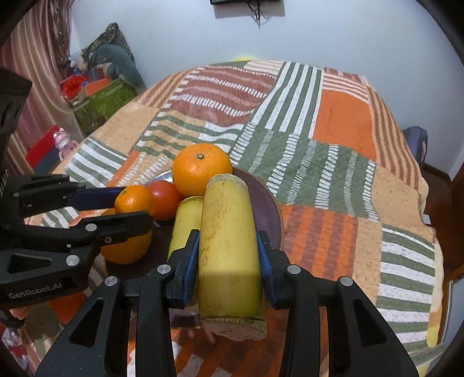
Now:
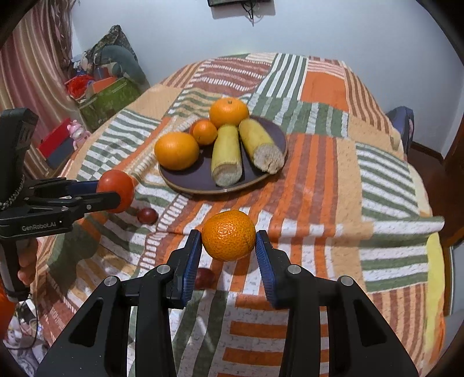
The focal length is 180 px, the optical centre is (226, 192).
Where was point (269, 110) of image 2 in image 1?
[266, 154]
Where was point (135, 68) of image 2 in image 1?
[131, 69]
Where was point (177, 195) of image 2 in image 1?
hidden
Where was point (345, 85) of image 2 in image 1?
[370, 113]
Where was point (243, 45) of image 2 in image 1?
[246, 49]
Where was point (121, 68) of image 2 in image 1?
[117, 69]
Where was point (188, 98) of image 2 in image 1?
[161, 125]
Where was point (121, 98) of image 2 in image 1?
[115, 101]
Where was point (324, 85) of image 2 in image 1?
[345, 114]
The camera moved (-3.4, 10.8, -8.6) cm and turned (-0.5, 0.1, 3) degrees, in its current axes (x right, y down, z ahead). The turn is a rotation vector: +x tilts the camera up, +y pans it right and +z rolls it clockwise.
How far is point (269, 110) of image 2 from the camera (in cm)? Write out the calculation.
Same point in image 1: (266, 154)
Lens distortion: too large to triangulate
Estimated depth ≈ 32.9 cm
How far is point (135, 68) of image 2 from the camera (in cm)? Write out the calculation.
Same point in image 1: (131, 69)
Lens distortion: too large to triangulate
Estimated depth ≈ 107.5 cm
